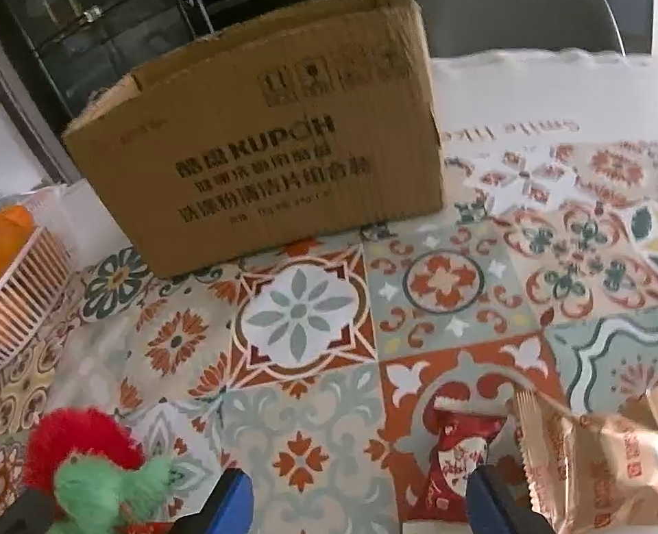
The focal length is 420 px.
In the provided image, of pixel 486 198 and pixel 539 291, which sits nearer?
pixel 539 291

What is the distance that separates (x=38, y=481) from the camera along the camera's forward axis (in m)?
0.163

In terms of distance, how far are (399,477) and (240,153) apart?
210mm

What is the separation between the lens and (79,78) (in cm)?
134.9

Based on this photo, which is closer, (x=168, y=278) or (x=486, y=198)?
(x=486, y=198)

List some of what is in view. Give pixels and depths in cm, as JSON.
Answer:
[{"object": "gold snack packet", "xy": [606, 469], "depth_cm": 12.4}]

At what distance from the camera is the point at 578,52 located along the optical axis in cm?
51.2

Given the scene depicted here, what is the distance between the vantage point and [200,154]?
10.14 inches

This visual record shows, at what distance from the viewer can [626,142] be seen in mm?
324

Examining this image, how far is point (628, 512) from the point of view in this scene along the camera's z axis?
0.116 m

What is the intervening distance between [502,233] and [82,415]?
28.6 centimetres

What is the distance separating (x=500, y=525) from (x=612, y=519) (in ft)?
0.318

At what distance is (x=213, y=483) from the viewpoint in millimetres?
199

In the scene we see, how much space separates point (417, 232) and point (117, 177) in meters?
0.211

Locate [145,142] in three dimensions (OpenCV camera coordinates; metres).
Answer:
(-0.116, -0.085, 0.247)

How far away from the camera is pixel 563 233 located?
0.847ft

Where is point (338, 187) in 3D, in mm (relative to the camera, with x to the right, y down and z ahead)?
(6, -54, 282)

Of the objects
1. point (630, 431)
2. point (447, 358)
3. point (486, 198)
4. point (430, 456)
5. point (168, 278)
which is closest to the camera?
point (630, 431)
